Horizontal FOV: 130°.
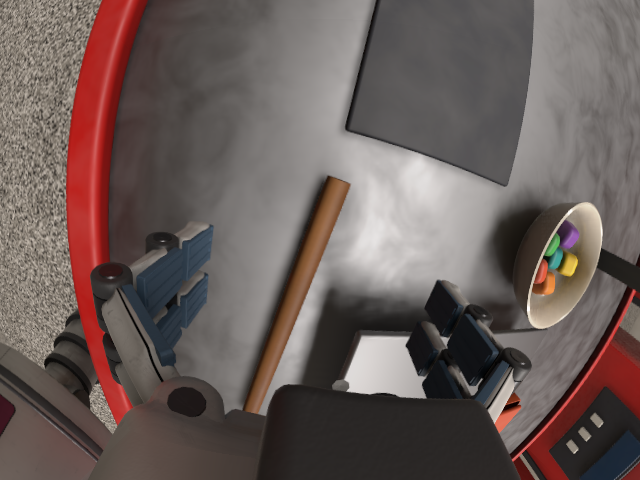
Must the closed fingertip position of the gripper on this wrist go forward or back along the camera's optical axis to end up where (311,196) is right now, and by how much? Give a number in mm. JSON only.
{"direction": "forward", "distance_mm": 53}

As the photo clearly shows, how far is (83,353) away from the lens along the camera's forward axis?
0.400m

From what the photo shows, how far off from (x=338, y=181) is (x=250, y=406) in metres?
0.231

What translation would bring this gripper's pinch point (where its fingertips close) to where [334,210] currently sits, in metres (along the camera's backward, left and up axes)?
(-0.041, -0.010, 0.048)

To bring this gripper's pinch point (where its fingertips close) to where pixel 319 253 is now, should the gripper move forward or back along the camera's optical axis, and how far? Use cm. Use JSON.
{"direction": "forward", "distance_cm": 5.1}

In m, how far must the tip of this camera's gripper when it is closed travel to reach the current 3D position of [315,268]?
0.057

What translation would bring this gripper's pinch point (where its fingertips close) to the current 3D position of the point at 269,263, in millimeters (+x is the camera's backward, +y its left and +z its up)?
(-66, 38, 10)

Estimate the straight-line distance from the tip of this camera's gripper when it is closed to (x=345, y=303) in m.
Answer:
0.095

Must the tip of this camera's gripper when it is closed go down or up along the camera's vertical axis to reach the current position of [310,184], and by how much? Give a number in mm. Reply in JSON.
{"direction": "up", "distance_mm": 68}

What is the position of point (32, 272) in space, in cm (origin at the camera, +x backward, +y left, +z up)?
(-95.4, 156.5, -17.7)

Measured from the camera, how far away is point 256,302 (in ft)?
0.732

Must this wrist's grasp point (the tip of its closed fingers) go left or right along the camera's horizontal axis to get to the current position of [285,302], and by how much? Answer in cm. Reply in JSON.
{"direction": "left", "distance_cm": 2.6}

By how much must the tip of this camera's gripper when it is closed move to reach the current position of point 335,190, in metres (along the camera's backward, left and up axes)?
(-0.037, -0.011, 0.061)

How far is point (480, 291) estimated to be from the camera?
25.9 centimetres

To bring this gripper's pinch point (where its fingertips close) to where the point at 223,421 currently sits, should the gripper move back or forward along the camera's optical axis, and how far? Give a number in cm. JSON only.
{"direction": "back", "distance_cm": 10.4}

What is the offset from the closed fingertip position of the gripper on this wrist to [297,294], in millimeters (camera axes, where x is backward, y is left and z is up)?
(-59, 16, -12)

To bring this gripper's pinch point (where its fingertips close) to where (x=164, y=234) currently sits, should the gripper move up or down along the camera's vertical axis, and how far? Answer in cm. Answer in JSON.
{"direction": "up", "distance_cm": 3.1}

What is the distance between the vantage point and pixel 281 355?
0.749 ft
